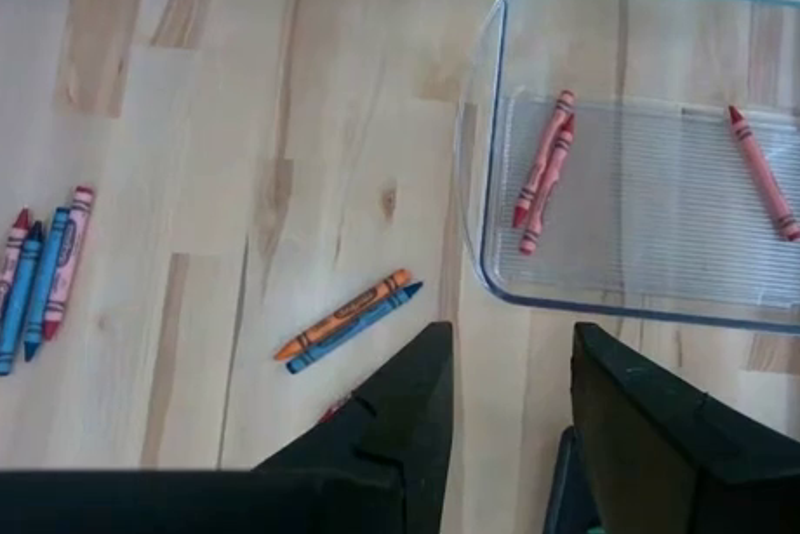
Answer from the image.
Operator: If you stuck a marker halfway between the red crayon at <783, 220> and the orange crayon at <386, 287>, which side of the marker would the orange crayon at <386, 287> be on, right or left?
Robot: Left.
Operator: In a mirrored, selfie-style preview of this shot, which way from the blue crayon at <30, 251> is the orange crayon at <386, 287>: right or left?
Robot: Left.
Operator: If the frame were rotated by two half-turns, where would the blue crayon at <30, 251> sit relative to the red crayon at <783, 220>, right or left?
Robot: Left.
